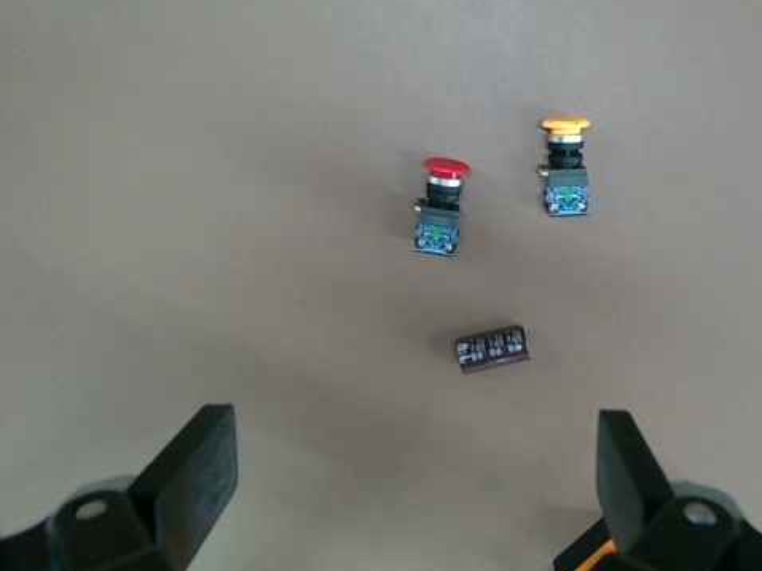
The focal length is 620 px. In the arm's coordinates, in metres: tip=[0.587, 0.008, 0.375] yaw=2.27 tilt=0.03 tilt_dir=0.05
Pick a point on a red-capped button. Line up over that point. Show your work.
Red-capped button: at (443, 166)
Spot straight below the gripper: (452, 214)
Gap right in the picture ~ -0.006 m
Gap up in the picture ~ 0.039 m
Picture right, in the arm's axes = (cos(yaw), sin(yaw)) = (cos(2.27), sin(2.27)) = (-0.644, 0.765)
Picture up, in the arm's axes = (-sin(yaw), cos(yaw)) = (-0.765, -0.644)
Move = gap right * picture right + gap up * picture up = -0.006 * (-0.644, 0.765) + 0.039 * (-0.765, -0.644) = (-0.026, -0.030) m
Target = tip + move = (0.587, 0.008) + (-0.026, -0.030) = (0.561, -0.022) m
Distance to move = sqrt((-0.026)**2 + (-0.030)**2) = 0.040 m
Lined up to begin with (within 0.02 m)? 0.040 >= 0.02, so no
